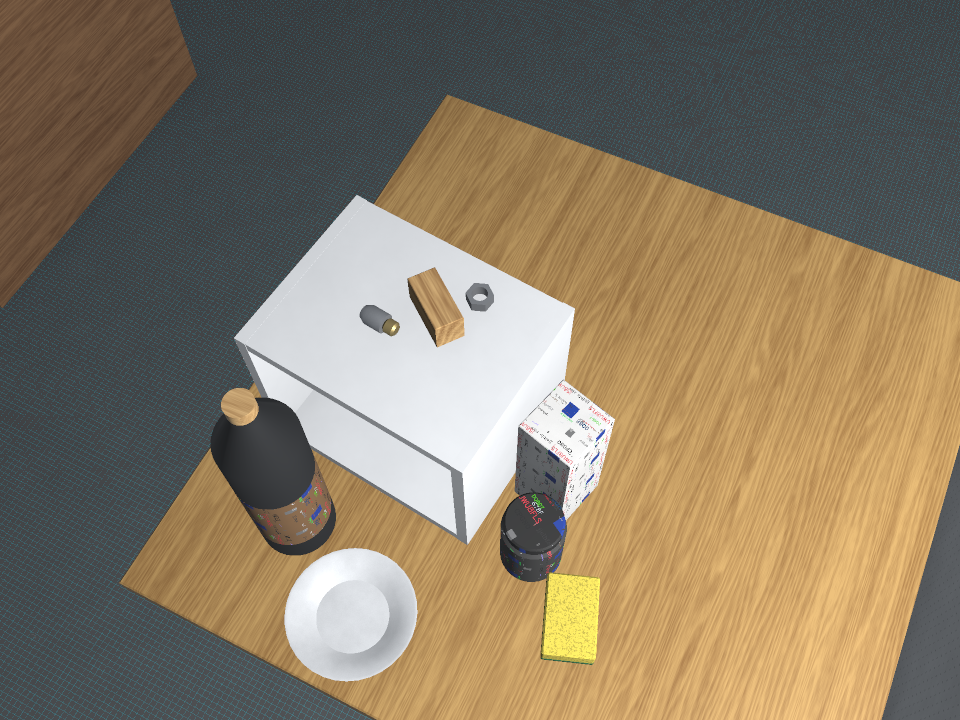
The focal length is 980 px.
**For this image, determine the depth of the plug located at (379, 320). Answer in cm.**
99.2 cm

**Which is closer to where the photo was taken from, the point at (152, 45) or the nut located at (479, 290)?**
The nut located at (479, 290)

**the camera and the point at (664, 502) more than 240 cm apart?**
Nope

